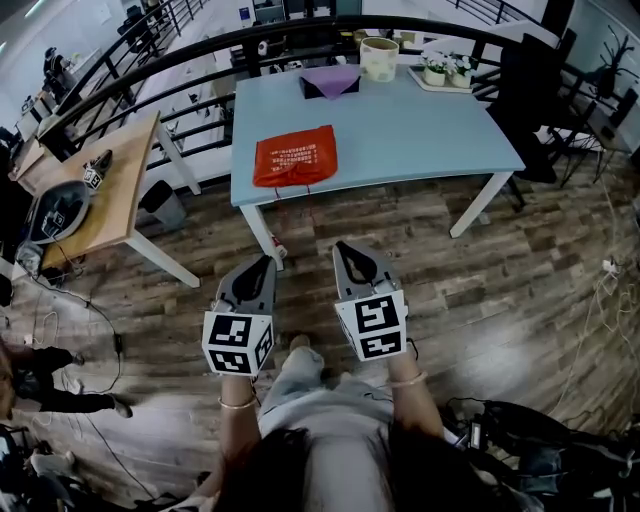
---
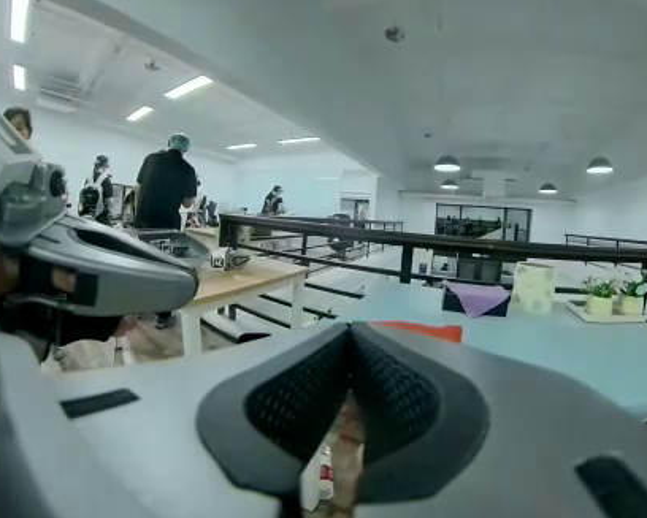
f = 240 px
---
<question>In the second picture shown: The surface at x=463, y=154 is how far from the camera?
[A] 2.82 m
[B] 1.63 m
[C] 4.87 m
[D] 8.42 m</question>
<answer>[C] 4.87 m</answer>
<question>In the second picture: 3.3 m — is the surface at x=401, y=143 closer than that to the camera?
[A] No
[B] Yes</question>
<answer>[A] No</answer>
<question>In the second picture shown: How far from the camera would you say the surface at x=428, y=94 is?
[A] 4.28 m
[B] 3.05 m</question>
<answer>[B] 3.05 m</answer>
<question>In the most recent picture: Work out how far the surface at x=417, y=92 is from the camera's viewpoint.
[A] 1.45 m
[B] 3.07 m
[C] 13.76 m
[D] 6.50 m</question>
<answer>[B] 3.07 m</answer>
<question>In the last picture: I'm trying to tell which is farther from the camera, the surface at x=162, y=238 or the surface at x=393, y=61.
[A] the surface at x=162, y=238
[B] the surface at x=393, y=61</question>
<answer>[B] the surface at x=393, y=61</answer>
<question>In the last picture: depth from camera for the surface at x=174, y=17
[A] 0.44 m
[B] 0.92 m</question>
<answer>[B] 0.92 m</answer>
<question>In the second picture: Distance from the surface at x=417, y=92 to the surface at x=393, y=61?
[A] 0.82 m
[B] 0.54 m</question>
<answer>[A] 0.82 m</answer>
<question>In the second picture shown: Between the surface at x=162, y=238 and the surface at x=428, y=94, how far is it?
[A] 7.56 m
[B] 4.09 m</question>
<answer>[B] 4.09 m</answer>
